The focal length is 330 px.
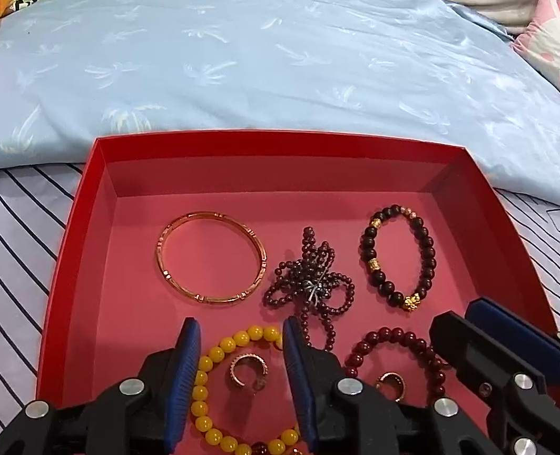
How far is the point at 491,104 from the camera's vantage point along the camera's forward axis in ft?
1.014

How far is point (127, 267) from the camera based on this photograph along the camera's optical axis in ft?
0.528

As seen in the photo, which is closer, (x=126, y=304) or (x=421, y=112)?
(x=126, y=304)

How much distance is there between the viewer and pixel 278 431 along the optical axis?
126mm

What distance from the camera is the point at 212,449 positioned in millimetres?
115

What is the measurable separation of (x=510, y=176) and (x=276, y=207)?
0.215 metres

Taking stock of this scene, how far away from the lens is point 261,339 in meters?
0.151

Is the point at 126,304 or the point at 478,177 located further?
the point at 478,177

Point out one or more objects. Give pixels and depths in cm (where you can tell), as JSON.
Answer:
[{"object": "red tray", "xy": [66, 268], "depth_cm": 11.2}, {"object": "yellow bead bracelet", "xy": [208, 394]}, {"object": "pale blue quilt", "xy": [240, 57], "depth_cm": 24.9}, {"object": "small gold ring", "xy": [248, 373]}]

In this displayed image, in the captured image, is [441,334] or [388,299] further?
[388,299]

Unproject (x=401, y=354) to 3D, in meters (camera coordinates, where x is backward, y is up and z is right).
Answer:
(-0.156, -0.067, 0.067)

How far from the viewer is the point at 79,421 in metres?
0.060

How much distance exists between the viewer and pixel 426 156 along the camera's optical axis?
20.4 cm

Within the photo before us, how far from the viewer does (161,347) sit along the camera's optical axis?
0.140 m

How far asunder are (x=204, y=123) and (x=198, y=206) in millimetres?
51

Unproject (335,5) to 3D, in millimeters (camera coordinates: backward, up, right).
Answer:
(-421, 351, 99)

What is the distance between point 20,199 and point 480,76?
552 millimetres

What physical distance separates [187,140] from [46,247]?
0.358ft
